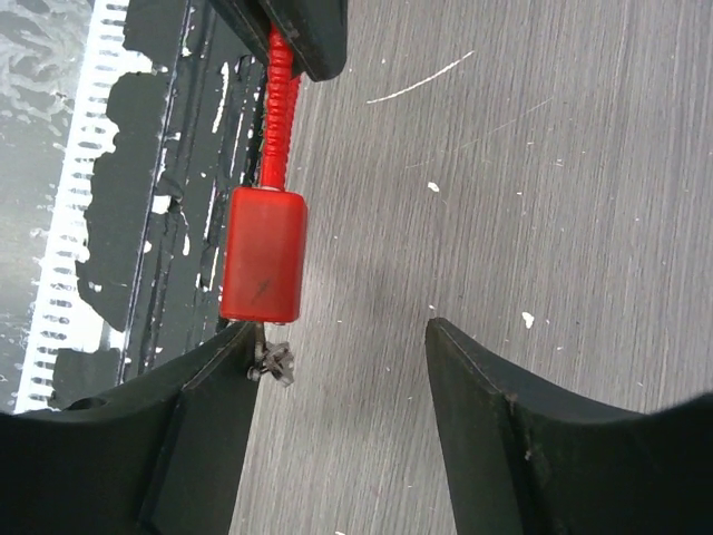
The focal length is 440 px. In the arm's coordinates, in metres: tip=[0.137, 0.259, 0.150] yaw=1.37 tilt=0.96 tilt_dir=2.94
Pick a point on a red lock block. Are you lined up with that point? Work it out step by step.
Red lock block: at (269, 220)
Spot straight below the gripper: (347, 318)
Gap right in the picture: about -0.015 m
Gap up in the picture: about 0.025 m
Picture right, in the arm's axes = (cos(yaw), sin(yaw)) = (cos(1.37), sin(1.37)) = (0.199, 0.980)
Picture up, in the arm's axes = (-sin(yaw), cos(yaw)) = (-0.980, 0.199)
Move = gap right * picture right + gap up * picture up = -0.015 * (0.199, 0.980) + 0.025 * (-0.980, 0.199) = (-0.027, -0.010) m
Target = tip + move = (0.137, 0.259) + (-0.027, -0.010) = (0.110, 0.249) m
Distance to move = sqrt((-0.027)^2 + (-0.010)^2) = 0.029 m
Lined up (within 0.02 m)? 0.029 >= 0.02, so no
